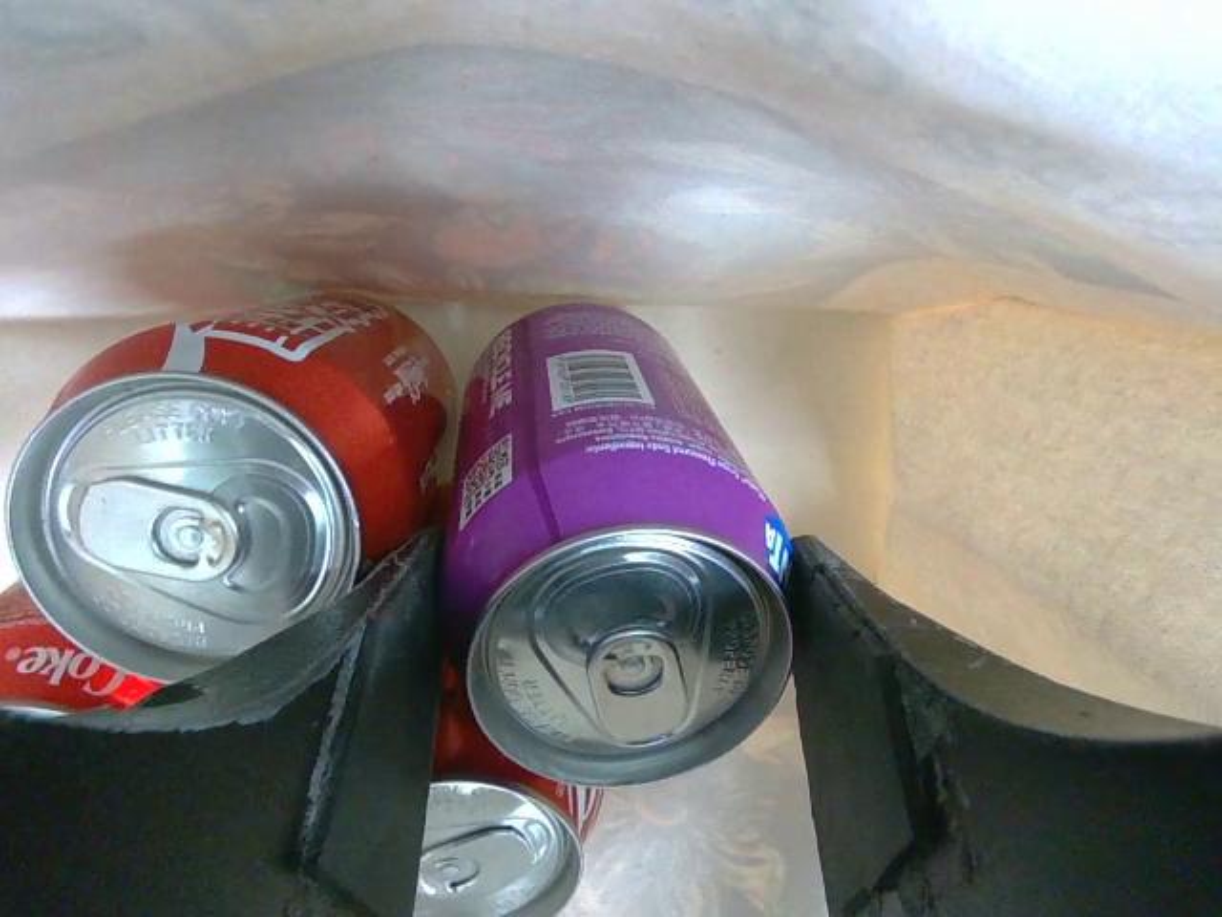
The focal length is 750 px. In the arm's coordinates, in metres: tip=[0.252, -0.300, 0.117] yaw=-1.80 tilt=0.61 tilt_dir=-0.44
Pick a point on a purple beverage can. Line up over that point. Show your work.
Purple beverage can: at (617, 545)
Where the gripper would land: (625, 555)
Gap right in the image ≈ -0.006 m
Gap up in the image ≈ 0.019 m
Image right, in the arm's axes = (cos(yaw), sin(yaw)) = (cos(-1.80), sin(-1.80)) = (-0.227, -0.974)
Image up, in the arm's axes = (-sin(yaw), cos(yaw)) = (0.974, -0.227)
Move = gap right × image right + gap up × image up = -0.006 × (-0.227, -0.974) + 0.019 × (0.974, -0.227) = (0.020, 0.002) m
Target = tip + move = (0.252, -0.300) + (0.020, 0.002) = (0.272, -0.298) m
Length of the move = √(0.020² + 0.002²) = 0.02010 m
Already lined up (within 0.02 m)? 0.02010 ≥ 0.02, so no
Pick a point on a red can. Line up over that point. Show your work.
Red can: at (214, 476)
Where the gripper would land: (625, 555)
Gap right in the image ≈ -0.068 m
Gap up in the image ≈ 0.025 m
Image right, in the arm's axes = (cos(yaw), sin(yaw)) = (cos(-1.80), sin(-1.80)) = (-0.227, -0.974)
Image up, in the arm's axes = (-sin(yaw), cos(yaw)) = (0.974, -0.227)
Move = gap right × image right + gap up × image up = -0.068 × (-0.227, -0.974) + 0.025 × (0.974, -0.227) = (0.040, 0.061) m
Target = tip + move = (0.252, -0.300) + (0.040, 0.061) = (0.292, -0.239) m
Length of the move = √(0.040² + 0.061²) = 0.073 m
Already lined up (within 0.02 m)? 0.073 ≥ 0.02, so no
